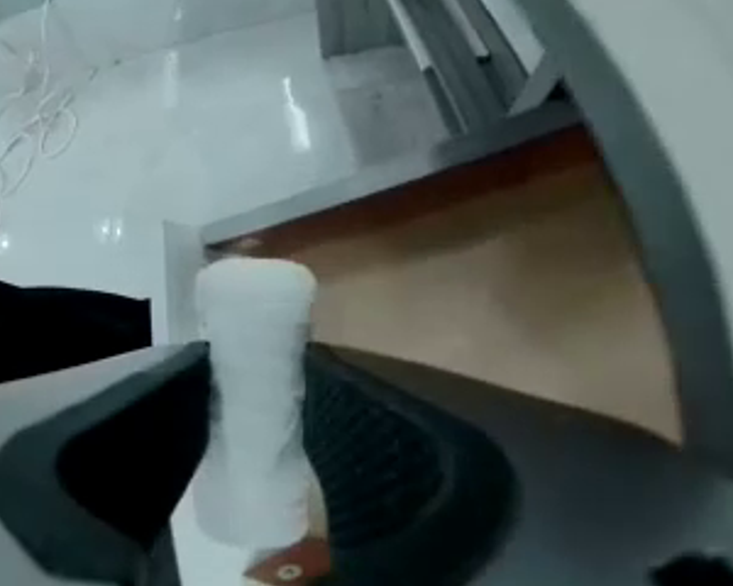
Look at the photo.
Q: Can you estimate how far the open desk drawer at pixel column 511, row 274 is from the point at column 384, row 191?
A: Roughly 6.8 centimetres in a straight line.
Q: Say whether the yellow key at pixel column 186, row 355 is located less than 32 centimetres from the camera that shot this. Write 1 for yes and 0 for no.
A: I don't see the yellow key anywhere in the frame.
